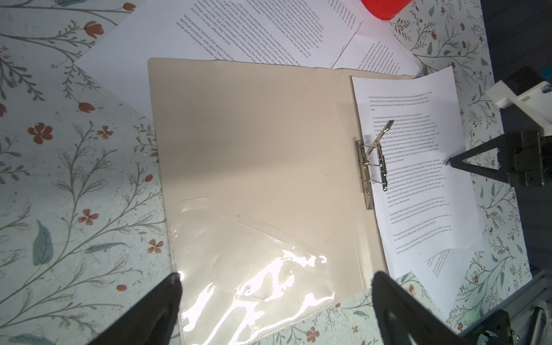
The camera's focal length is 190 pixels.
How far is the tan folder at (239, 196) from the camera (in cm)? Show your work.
True size: about 26.1 cm
Edge pixels: (164, 206), (361, 180)
Size in the image = sqrt((361 - 164)^2 + (206 - 180)^2) = 199 px
Depth = focal length * true size / size in the image = 190 * 26.1 / 199 = 24.9 cm
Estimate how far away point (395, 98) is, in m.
0.34
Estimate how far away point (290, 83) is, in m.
0.27
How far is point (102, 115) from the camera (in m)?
0.19
